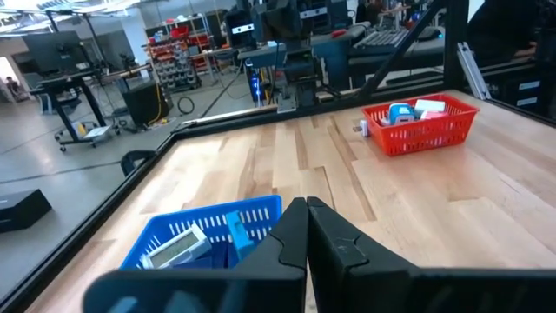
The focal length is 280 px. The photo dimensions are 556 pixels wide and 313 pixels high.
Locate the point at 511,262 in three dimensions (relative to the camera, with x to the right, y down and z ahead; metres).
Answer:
(0.207, 0.092, 0.250)

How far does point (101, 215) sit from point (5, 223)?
8.416 feet

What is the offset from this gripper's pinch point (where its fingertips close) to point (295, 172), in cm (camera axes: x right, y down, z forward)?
(1.6, 0.3, 36.3)

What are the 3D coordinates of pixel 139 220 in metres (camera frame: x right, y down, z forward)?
(-0.218, 0.095, 0.432)

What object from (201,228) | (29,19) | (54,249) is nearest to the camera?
(201,228)

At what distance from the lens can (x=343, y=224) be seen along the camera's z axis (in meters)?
0.080

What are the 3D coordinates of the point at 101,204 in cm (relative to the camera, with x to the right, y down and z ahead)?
(-29.9, 7.6, 46.5)

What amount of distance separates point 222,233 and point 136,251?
90 millimetres

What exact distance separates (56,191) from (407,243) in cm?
332.2

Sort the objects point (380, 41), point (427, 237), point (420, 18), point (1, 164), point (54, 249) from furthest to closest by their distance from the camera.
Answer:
1. point (1, 164)
2. point (380, 41)
3. point (420, 18)
4. point (54, 249)
5. point (427, 237)

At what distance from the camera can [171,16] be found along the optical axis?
4.492 m

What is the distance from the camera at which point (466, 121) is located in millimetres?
426

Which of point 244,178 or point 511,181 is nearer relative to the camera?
point 511,181

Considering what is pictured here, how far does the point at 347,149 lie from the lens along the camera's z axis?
510 mm

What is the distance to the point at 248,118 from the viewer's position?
736 mm

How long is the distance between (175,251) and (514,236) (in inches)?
13.20

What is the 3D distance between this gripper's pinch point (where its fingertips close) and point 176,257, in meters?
0.208

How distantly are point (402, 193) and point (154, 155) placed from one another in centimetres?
51.9

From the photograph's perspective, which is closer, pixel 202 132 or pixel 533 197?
pixel 533 197

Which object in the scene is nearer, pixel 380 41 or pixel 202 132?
pixel 202 132

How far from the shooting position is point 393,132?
43.2 cm

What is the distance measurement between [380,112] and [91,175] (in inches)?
125.91

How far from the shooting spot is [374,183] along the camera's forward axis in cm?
40.1

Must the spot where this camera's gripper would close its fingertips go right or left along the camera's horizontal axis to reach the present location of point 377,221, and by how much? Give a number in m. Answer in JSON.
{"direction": "right", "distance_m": 0.104}

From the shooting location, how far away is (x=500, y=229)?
28.4 cm

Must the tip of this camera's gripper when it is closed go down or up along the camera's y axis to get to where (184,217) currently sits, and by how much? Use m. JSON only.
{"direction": "down", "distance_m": 0.048}

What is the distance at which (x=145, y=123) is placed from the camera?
404.7 cm
